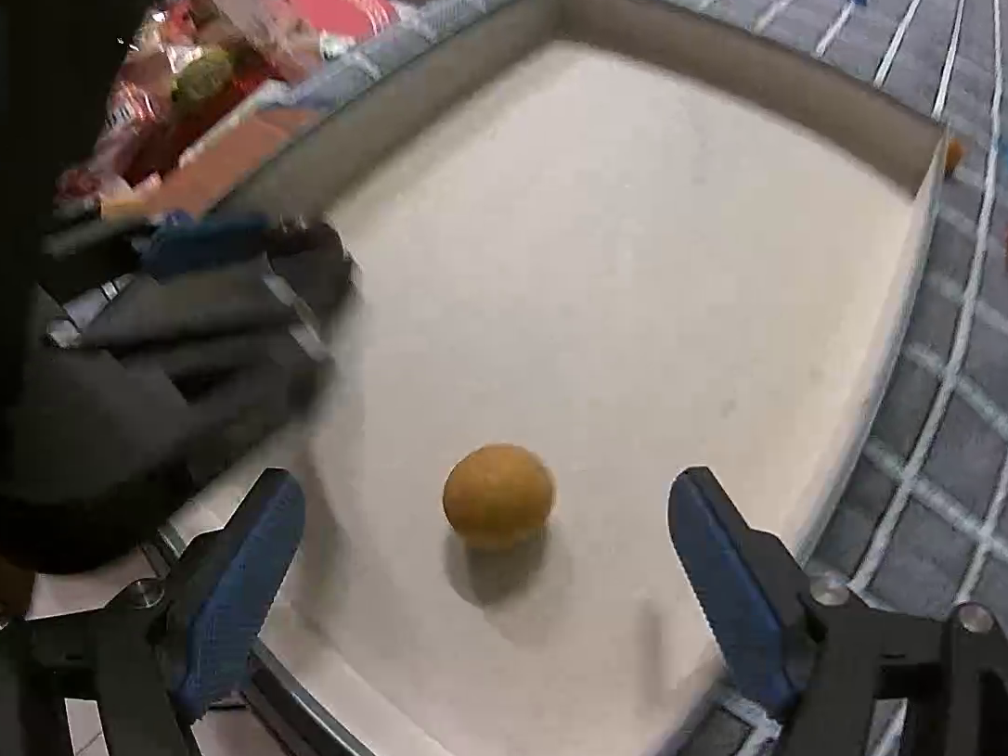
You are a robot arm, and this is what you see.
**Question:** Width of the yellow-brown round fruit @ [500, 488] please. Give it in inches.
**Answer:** Something like 1.0 in.

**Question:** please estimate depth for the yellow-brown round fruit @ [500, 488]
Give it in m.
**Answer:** It's about 0.130 m away.

